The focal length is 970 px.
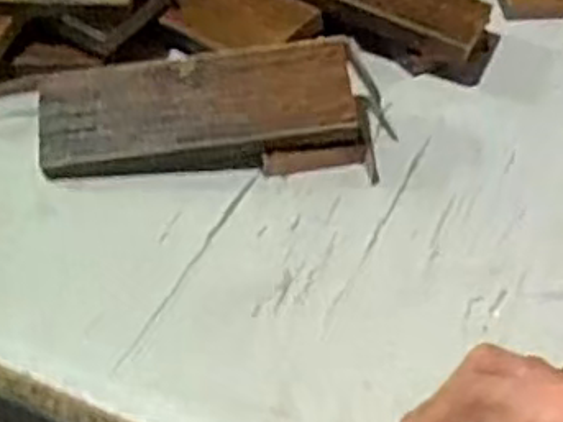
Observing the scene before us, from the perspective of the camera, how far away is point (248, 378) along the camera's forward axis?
0.45m

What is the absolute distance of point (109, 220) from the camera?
1.721ft

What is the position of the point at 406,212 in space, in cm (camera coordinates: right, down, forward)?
(6.8, 0.1, 53.1)

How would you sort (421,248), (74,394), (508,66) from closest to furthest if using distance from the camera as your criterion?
(74,394), (421,248), (508,66)

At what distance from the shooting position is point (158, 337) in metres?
0.47

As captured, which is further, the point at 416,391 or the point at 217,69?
the point at 217,69

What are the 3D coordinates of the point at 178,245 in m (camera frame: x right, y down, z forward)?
(-0.054, 0.018, 0.508)

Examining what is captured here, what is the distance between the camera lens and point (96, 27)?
0.58 m

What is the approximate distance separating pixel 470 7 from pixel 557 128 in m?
0.10

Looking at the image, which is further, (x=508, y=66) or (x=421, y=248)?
(x=508, y=66)

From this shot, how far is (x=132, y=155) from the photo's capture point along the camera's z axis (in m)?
0.53

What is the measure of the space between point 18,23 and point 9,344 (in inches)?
8.29

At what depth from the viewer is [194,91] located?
1.770ft

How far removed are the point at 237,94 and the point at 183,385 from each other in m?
0.17

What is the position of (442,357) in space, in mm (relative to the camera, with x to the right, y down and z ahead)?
(76, 69, 463)

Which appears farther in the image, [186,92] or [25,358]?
[186,92]

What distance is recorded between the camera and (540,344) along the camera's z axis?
47.6cm

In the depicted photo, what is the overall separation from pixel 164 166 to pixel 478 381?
0.22m

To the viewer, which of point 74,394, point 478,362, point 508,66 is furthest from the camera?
point 508,66

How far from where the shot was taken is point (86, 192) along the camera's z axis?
0.53 m

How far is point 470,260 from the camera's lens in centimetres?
50.7

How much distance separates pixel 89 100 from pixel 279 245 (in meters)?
0.14

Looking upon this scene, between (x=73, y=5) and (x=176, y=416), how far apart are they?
26.3 centimetres
